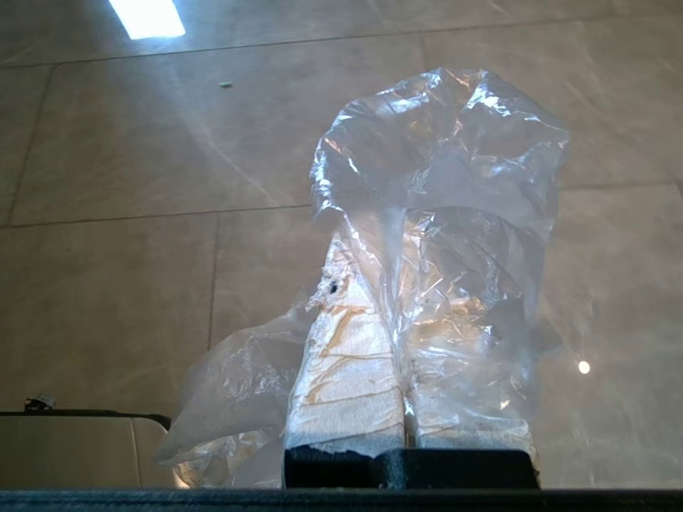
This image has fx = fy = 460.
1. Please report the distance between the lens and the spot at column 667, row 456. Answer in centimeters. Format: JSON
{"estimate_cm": 62.4}
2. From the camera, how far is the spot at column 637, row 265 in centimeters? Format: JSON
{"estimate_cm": 73.6}
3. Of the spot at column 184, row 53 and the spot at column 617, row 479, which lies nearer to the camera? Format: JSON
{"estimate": "spot at column 617, row 479"}
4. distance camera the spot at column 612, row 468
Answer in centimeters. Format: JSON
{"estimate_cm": 62.2}
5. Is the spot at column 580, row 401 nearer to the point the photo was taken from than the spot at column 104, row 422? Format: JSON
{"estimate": false}
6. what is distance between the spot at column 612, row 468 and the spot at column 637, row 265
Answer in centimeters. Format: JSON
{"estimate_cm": 32.1}
